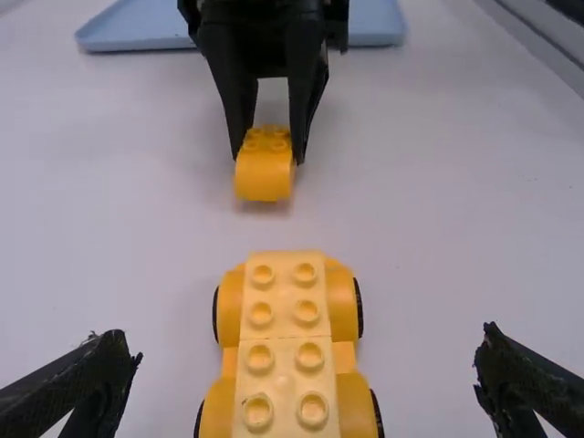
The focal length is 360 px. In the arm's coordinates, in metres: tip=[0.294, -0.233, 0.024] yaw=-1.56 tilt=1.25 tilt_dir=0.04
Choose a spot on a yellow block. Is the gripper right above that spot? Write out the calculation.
Yellow block: at (265, 163)
Where the gripper would land: (309, 386)
Error right in the picture ≈ -0.023 m
Error up in the picture ≈ 0.126 m
Picture right, in the arm's axes = (cos(yaw), sin(yaw)) = (cos(-1.56), sin(-1.56)) = (0.011, -1.000)
Picture up, in the arm's axes = (-sin(yaw), cos(yaw)) = (1.000, 0.011)
Move = error right × picture right + error up × picture up = -0.023 × (0.011, -1.000) + 0.126 × (1.000, 0.011) = (0.126, 0.024) m
Goal = tip + move = (0.294, -0.233) + (0.126, 0.024) = (0.420, -0.209) m
Length of the move = √(0.126² + 0.024²) = 0.128 m
Lined up (within 0.02 m)? 0.128 ≥ 0.02, so no
